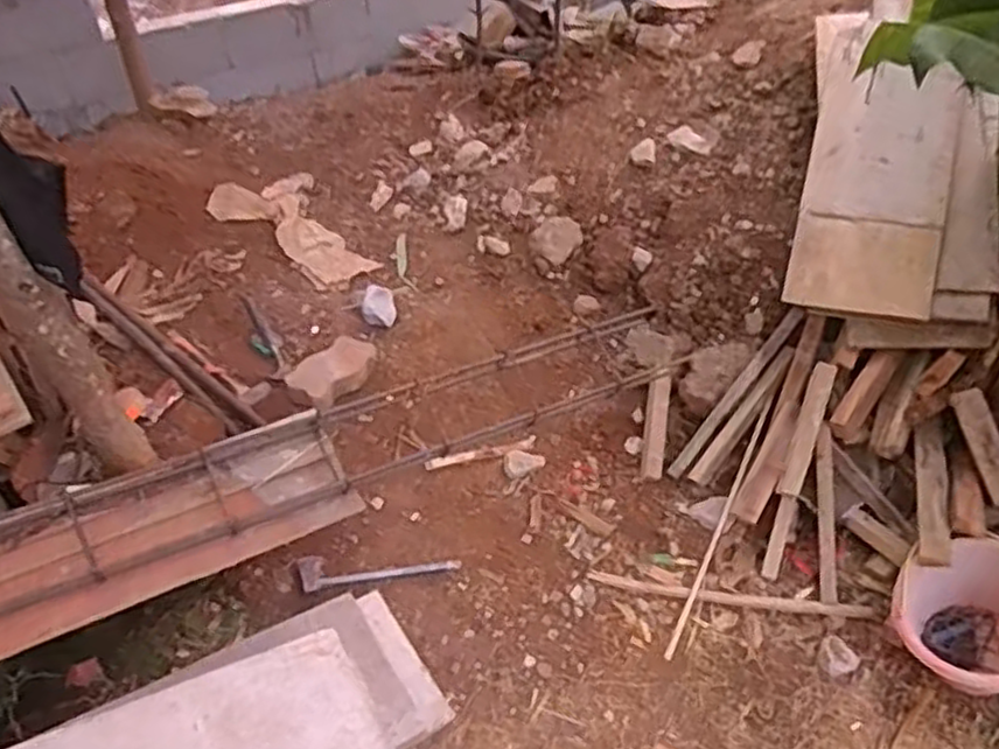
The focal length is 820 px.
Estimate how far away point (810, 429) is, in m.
1.773
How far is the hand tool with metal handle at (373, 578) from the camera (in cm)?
178.0
